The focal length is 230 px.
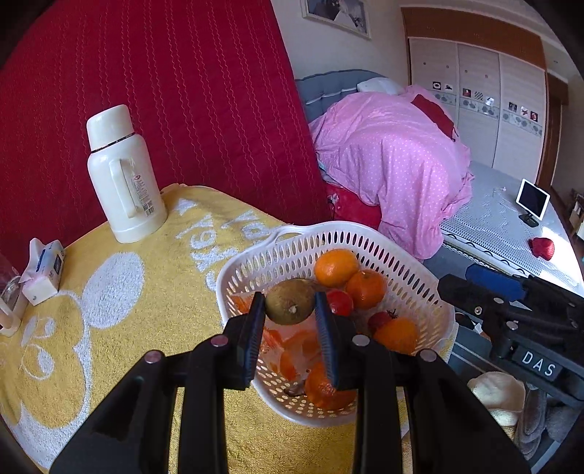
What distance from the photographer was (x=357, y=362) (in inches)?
2.85

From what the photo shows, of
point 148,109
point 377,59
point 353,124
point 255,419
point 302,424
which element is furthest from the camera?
point 377,59

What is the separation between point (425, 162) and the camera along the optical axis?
0.790 meters

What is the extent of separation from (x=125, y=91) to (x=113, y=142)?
1.817 feet

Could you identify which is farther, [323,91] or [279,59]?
[323,91]

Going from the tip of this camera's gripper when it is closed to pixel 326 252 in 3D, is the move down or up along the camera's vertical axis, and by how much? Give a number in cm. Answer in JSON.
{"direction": "up", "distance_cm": 2.3}

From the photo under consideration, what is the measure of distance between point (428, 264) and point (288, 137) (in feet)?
2.920

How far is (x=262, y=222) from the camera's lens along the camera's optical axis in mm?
377

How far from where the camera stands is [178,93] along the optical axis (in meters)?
0.649

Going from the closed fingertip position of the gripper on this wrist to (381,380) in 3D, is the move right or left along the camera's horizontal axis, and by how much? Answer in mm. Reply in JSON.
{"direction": "right", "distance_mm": 30}

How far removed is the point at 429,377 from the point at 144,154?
44.9 centimetres

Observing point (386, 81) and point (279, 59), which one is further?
point (386, 81)

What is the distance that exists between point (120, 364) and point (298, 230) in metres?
0.252

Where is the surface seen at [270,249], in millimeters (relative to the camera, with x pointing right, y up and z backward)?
(-18, -8, -213)

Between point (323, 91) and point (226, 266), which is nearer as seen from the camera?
point (226, 266)

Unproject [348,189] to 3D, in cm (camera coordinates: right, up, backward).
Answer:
(31.8, 28.1, -116.7)

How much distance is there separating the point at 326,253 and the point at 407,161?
33.82 inches

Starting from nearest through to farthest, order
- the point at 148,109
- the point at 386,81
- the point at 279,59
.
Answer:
the point at 148,109
the point at 279,59
the point at 386,81

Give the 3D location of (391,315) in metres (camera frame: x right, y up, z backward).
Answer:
(0.097, -0.071, -0.191)

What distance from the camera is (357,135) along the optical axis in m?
1.045

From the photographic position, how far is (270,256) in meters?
0.214

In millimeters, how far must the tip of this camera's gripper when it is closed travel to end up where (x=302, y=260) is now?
105

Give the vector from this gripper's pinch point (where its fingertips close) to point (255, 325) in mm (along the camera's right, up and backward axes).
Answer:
(-15, -3, 35)

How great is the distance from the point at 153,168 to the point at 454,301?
0.872 metres

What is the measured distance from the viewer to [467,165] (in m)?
1.370

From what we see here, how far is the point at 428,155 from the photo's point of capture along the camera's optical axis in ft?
2.575

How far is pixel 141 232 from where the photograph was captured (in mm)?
346
